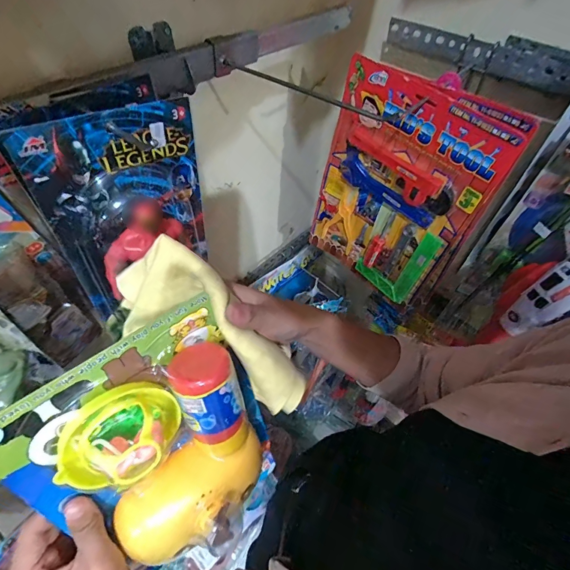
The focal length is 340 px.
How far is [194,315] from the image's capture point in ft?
0.878

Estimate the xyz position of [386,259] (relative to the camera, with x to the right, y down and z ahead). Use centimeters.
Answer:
(18.7, -4.6, 62.5)

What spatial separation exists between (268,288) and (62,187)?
1.987 feet

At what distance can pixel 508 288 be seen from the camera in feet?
1.634

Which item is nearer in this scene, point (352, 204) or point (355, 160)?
point (355, 160)

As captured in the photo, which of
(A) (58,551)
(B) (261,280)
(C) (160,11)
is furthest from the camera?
(B) (261,280)

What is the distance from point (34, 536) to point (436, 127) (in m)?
0.562

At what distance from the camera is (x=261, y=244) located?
0.854 metres

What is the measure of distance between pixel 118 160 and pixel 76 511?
277 millimetres

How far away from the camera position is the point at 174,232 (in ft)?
1.192

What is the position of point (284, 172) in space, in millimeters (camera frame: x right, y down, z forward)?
(-1, -246, 743)

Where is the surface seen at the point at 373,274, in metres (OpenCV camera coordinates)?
(0.171, -0.020, 0.659)

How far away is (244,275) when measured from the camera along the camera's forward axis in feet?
2.785

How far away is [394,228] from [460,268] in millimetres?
184

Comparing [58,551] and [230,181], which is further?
[230,181]

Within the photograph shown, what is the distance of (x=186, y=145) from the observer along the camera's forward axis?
12.93 inches

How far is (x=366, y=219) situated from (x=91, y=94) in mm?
446

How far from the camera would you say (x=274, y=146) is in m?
0.672

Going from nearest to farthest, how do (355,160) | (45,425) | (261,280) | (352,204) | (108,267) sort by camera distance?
1. (45,425)
2. (108,267)
3. (355,160)
4. (352,204)
5. (261,280)

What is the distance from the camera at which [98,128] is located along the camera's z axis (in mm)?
272

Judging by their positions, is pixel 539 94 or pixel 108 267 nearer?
pixel 108 267

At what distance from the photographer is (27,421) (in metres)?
0.210

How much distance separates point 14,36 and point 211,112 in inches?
9.89
